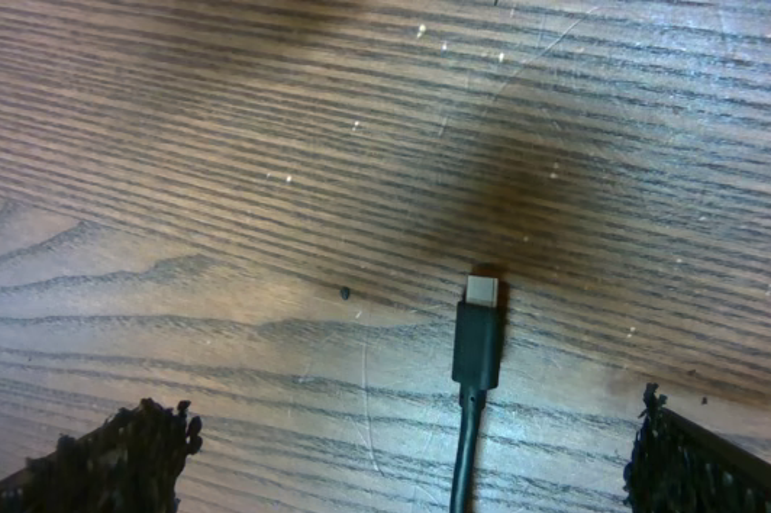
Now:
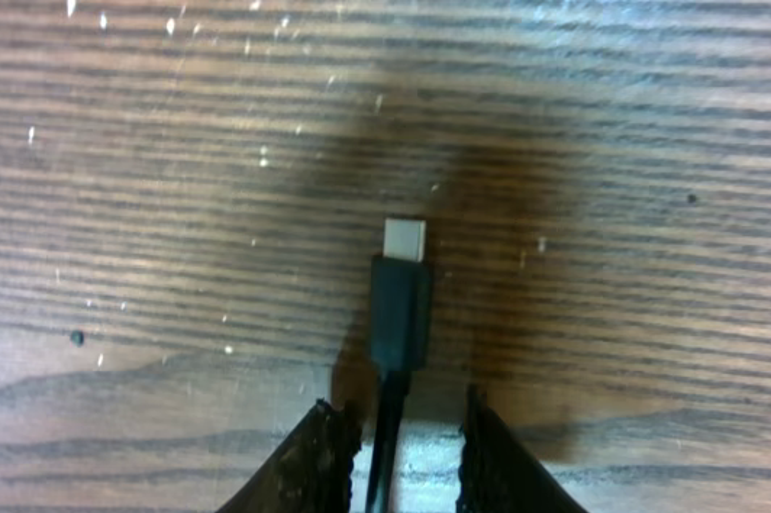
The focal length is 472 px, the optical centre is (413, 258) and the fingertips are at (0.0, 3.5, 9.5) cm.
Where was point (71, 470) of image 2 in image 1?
[306, 402]
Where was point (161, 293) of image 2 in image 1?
[430, 267]
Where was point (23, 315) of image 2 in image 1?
[303, 266]
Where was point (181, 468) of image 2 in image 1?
[400, 418]
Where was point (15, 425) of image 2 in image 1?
[268, 355]
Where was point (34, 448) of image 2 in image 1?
[278, 377]
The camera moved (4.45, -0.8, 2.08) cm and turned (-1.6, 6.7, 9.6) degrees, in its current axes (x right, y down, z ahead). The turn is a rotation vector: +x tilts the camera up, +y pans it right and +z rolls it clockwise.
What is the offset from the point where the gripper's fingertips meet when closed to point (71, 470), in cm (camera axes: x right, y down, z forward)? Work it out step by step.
In image 1: (306, 402)
Lens distortion: small
Without the rotation = (306, 402) rotated by (1.6, -6.7, -9.6) degrees = (273, 413)
Shift in x = 273 - 71 = 202 px
Pixels from centre = 273 - 413 = -140 px
Depth = (focal length · move right - pixels from centre · move ahead) / shift = (472 · 4.45 - (-140) · 2.08) / 202 = (2100.4 - (-291.2)) / 202 = 2391.6 / 202 = 11.8 cm
Right of the camera ≈ -8.7 cm
Down from the camera ≈ 5.4 cm
Offset = (right, down, depth) - fingertips = (-8.7, 5.4, 11.8) - (0.0, 3.5, 9.5) = (-8.7, 1.9, 2.3) cm
Is that point where the fingertips would close? no
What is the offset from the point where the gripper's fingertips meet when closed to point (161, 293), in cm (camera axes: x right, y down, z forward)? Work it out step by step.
In image 1: (430, 267)
Lens distortion: small
Without the rotation = (430, 267) rotated by (1.6, -6.7, -9.6) degrees = (375, 256)
Shift in x = 375 - 161 = 214 px
Pixels from centre = 375 - 413 = -38 px
Depth = (focal length · move right - pixels from centre · move ahead) / shift = (472 · 4.45 - (-38) · 2.08) / 214 = (2100.4 - (-79.04)) / 214 = 2179.44 / 214 = 10.2 cm
Right of the camera = (x - centre x) · depth / focal length = (161 - 413) · 10.2 / 472 = -5.4 cm
Down from the camera = (y - centre y) · depth / focal length = (293 - 258) · 10.2 / 472 = 0.8 cm
Offset = (right, down, depth) - fingertips = (-5.4, 0.8, 10.2) - (0.0, 3.5, 9.5) = (-5.4, -2.7, 0.7) cm
Is that point where the fingertips would close? no
